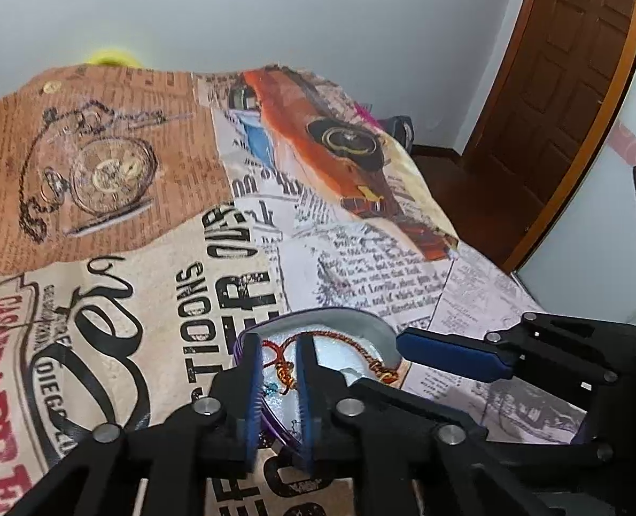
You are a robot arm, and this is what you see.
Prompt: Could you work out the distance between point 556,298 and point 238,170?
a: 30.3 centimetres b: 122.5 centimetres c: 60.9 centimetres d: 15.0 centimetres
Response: b

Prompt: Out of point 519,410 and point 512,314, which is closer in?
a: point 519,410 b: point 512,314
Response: a

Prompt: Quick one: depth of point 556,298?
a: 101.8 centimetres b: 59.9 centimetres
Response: a

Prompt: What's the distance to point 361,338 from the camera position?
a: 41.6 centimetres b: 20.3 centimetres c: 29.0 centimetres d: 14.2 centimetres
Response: b

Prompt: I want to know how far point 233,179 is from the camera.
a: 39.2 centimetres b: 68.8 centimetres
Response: a

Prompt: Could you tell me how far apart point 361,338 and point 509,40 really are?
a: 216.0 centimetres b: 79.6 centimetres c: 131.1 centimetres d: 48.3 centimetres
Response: a

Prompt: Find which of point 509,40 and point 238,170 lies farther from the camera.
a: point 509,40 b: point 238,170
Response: a

